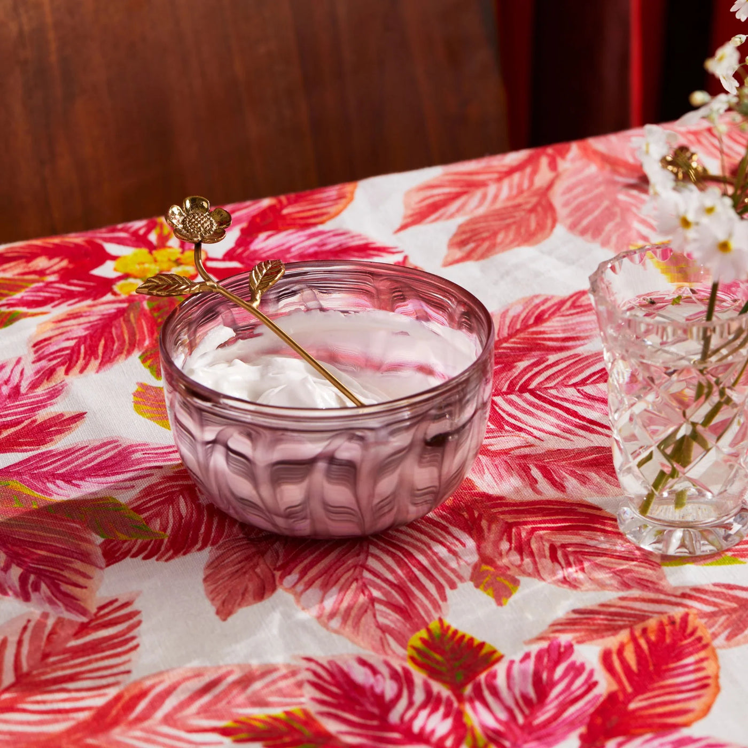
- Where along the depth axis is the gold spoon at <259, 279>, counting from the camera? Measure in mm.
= 612
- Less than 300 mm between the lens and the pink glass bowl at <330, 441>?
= no
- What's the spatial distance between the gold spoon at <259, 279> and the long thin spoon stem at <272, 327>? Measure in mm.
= 40
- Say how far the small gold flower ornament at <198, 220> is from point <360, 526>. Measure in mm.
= 141
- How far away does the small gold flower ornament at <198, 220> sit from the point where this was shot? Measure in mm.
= 597
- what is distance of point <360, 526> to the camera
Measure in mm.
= 560
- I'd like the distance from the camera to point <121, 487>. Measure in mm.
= 614
